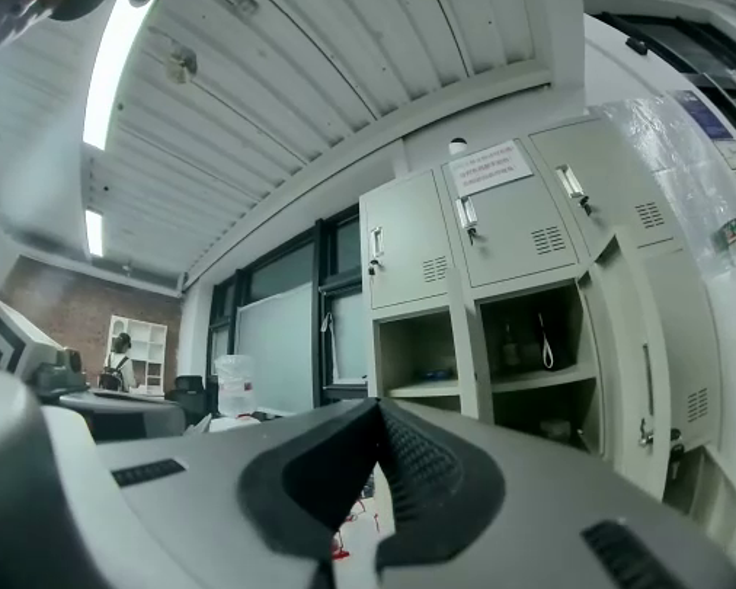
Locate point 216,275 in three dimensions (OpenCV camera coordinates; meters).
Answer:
(-2.510, -0.309, 3.249)

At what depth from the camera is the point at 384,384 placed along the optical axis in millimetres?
620

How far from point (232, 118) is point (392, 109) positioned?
47.27 inches

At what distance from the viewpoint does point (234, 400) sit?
1402 millimetres

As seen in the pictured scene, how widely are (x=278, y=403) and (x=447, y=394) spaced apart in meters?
2.020

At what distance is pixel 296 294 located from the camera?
2173 millimetres

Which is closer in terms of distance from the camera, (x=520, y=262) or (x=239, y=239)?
(x=520, y=262)

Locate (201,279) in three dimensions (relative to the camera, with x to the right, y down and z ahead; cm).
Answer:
(-294.5, -25.3, 339.4)

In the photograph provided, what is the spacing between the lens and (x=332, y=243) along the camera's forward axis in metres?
2.109

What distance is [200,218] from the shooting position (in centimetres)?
228.9

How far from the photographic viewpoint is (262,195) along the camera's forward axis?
2.117m

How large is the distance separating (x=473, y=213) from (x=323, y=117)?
1.519 m

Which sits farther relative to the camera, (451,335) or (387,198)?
(451,335)

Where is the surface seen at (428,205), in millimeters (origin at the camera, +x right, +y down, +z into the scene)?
(182, -270, 626)

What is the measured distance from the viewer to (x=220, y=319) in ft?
10.270

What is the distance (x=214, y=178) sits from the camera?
1760 mm

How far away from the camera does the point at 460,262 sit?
53.4 cm

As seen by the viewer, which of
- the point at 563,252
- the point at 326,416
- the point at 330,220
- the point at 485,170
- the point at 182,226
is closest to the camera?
the point at 326,416

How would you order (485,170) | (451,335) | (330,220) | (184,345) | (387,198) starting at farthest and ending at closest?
(184,345) > (330,220) > (451,335) > (387,198) > (485,170)

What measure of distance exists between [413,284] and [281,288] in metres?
2.166

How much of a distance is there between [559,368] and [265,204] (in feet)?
8.532

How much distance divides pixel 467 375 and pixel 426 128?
1671 millimetres

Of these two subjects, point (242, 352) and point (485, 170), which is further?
point (242, 352)
